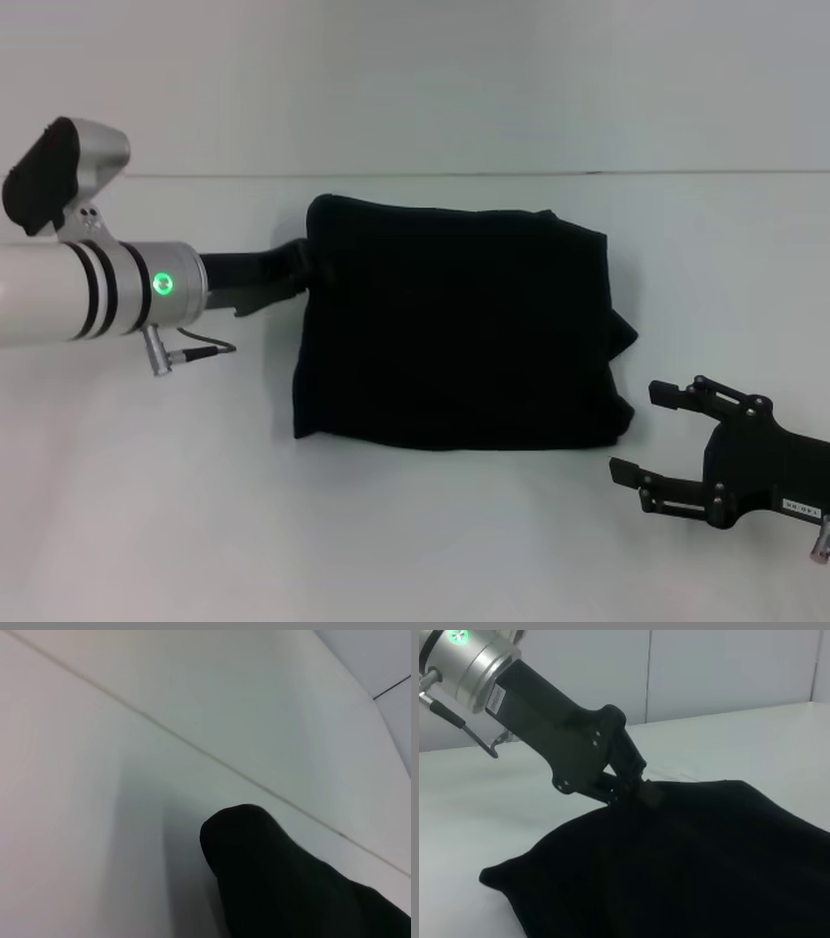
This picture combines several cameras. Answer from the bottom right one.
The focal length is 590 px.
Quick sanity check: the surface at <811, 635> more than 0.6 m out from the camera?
yes

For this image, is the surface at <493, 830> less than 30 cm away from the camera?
no

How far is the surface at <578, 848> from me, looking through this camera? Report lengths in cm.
In this image, the depth of the surface at <578, 848> is roughly 43.8 cm.

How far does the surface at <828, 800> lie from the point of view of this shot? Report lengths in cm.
The surface at <828, 800> is at a depth of 64.0 cm.

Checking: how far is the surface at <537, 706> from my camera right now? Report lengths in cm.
The surface at <537, 706> sits 43.7 cm from the camera.

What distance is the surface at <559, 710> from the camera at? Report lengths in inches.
The camera is separated from the surface at <559, 710> by 17.2 in.

